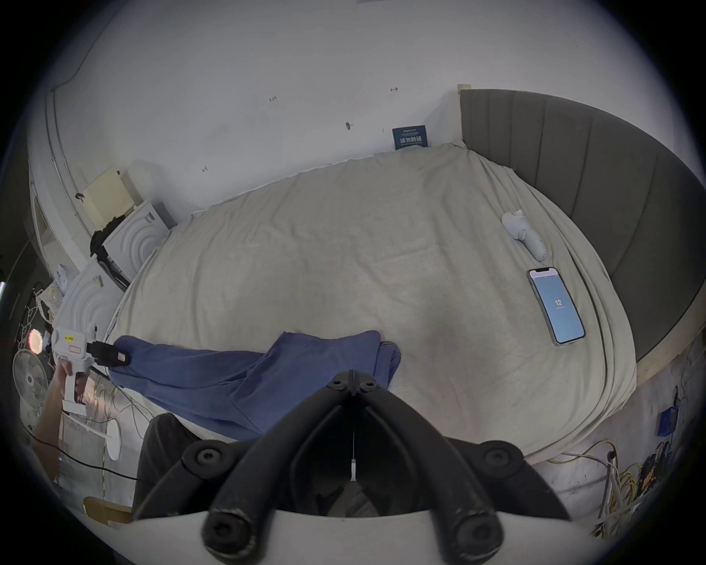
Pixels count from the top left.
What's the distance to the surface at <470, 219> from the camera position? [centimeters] 39.8 cm.
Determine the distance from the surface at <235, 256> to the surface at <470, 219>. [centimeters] 61.7 cm.
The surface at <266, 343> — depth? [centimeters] 33.1 cm.
